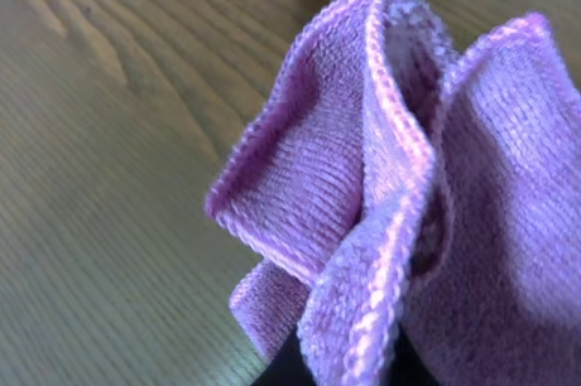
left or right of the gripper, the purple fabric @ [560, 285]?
Right.

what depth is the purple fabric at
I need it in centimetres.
12.9 centimeters.

